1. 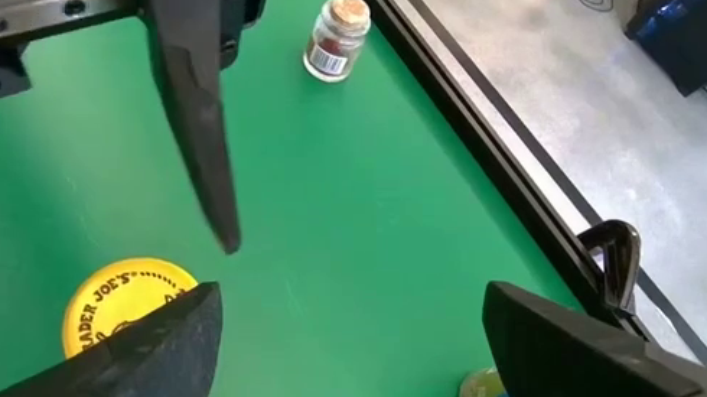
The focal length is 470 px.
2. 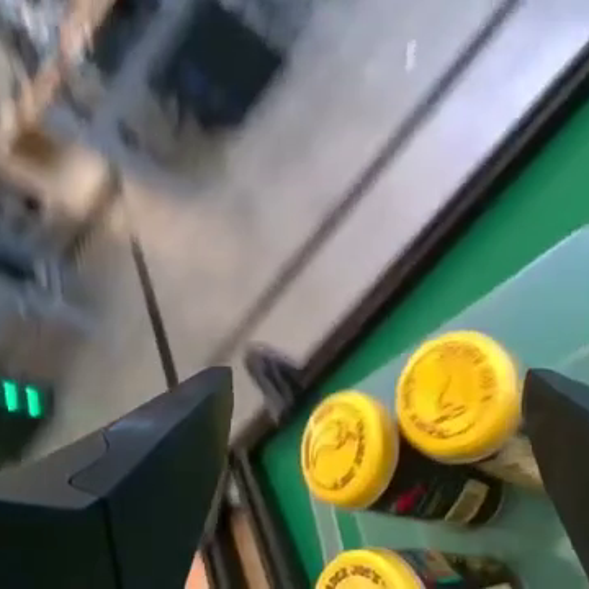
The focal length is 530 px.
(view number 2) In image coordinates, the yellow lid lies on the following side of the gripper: right.
